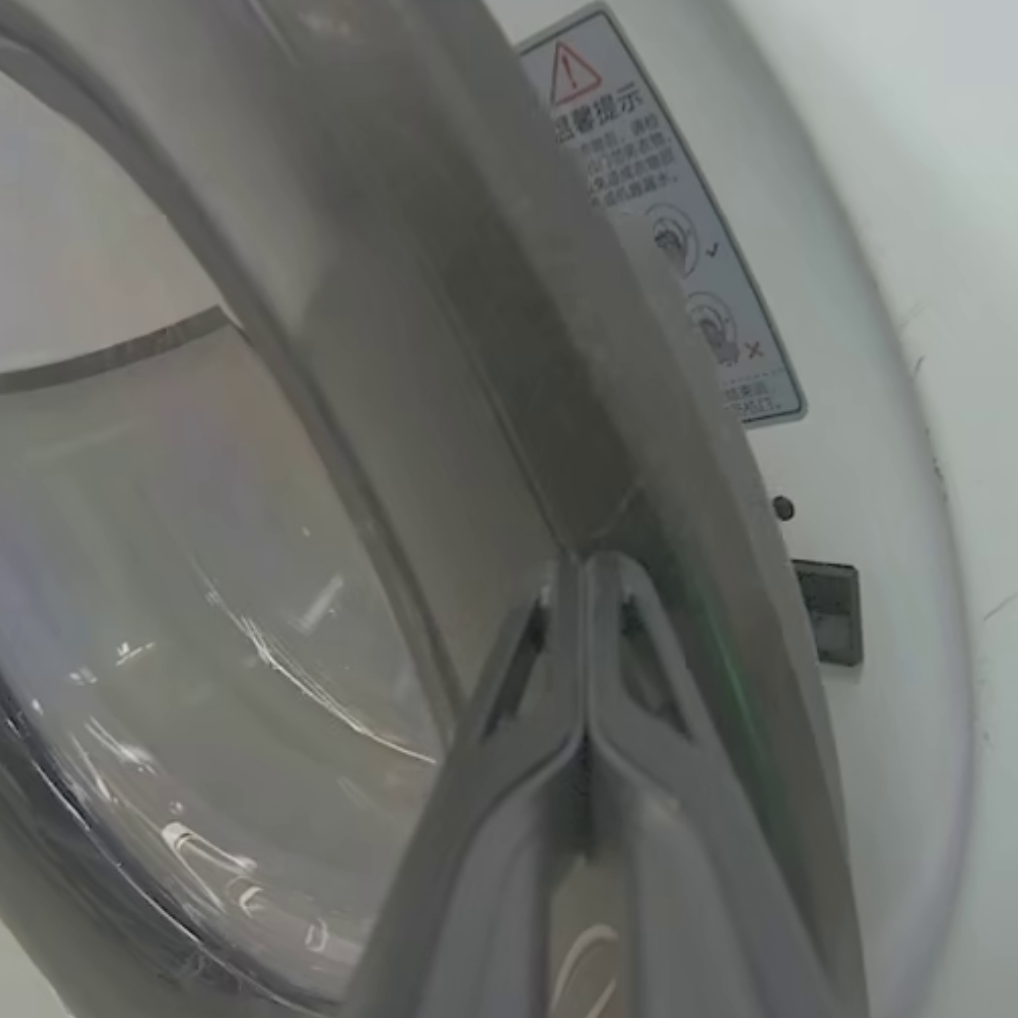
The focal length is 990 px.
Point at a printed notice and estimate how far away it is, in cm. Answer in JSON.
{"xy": [613, 124], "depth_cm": 19.8}
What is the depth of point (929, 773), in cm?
21.6
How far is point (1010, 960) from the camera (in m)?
0.21
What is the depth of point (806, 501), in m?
0.21
